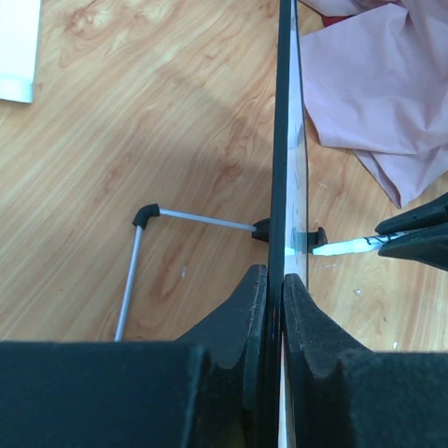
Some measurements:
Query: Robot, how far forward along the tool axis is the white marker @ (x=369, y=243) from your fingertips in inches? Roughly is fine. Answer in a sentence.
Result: I'd say 3 inches.
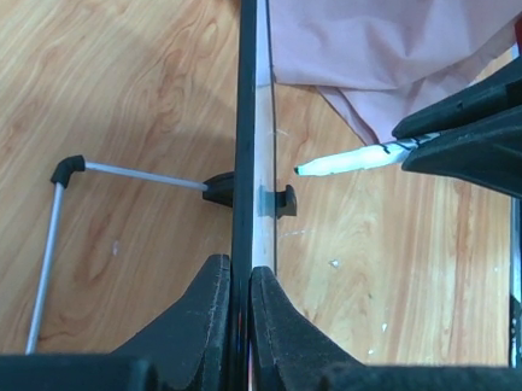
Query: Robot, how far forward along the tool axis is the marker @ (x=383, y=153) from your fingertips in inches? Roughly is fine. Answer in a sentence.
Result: I'd say 3 inches.
